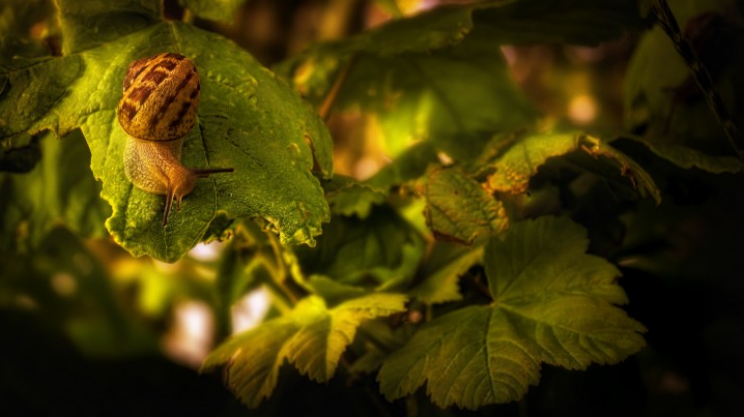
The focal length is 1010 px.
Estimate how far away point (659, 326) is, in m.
0.36
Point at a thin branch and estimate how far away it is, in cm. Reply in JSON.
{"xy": [336, 88], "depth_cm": 38.8}
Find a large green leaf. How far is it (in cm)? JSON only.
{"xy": [92, 99], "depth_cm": 29.9}
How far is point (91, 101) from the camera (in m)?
0.30
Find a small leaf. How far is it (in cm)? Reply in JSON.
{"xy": [519, 323], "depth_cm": 31.5}
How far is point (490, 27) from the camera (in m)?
0.37
